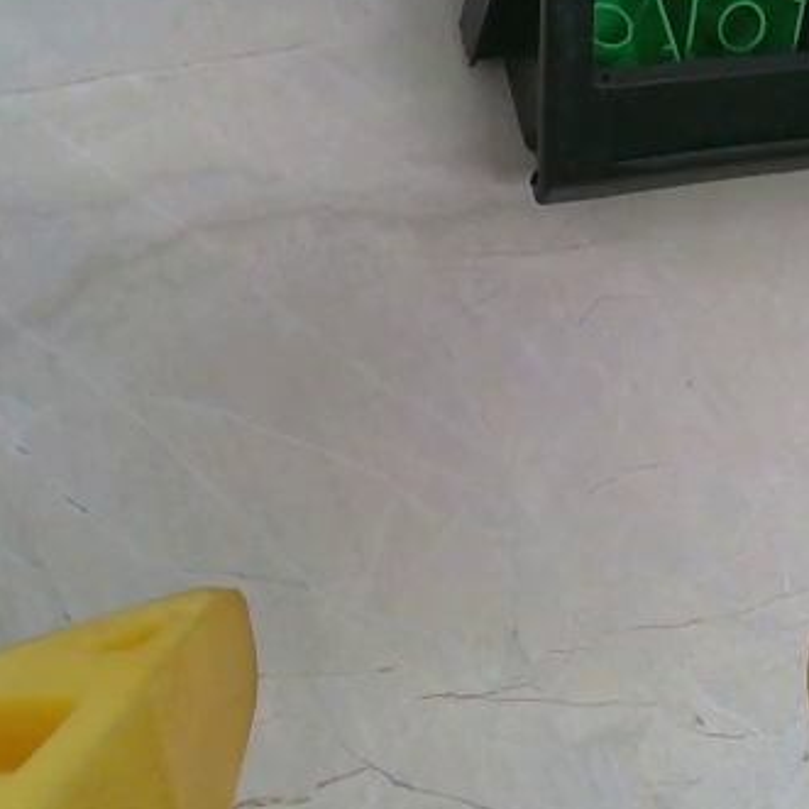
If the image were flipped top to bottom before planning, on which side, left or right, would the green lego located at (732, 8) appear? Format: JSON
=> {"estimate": "right"}
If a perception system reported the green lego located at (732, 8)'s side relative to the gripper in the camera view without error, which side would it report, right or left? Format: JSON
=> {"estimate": "right"}
